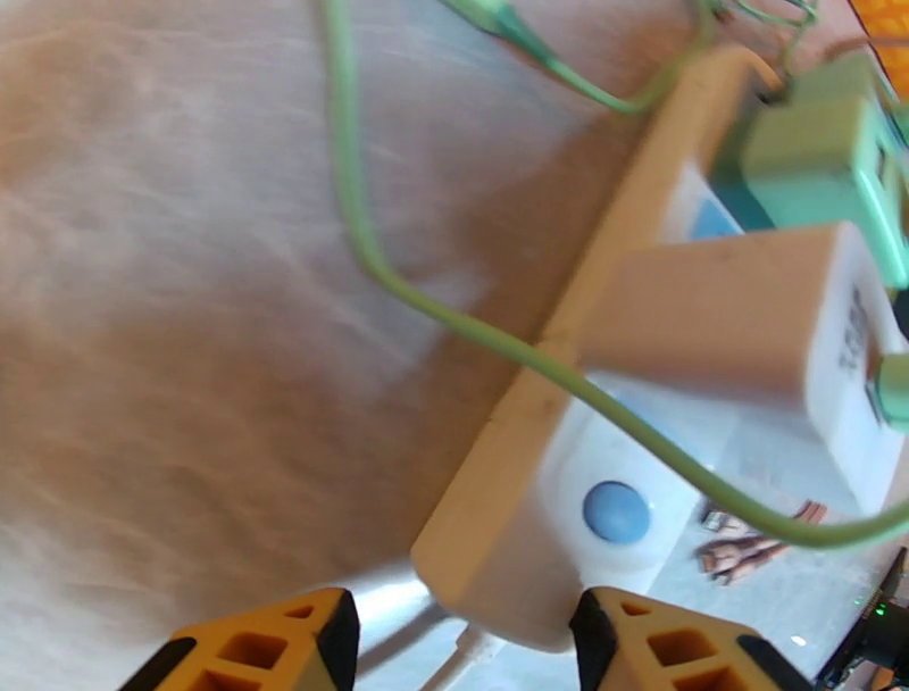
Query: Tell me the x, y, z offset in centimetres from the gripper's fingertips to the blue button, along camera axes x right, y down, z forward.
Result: (3.1, -1.7, 0.3)
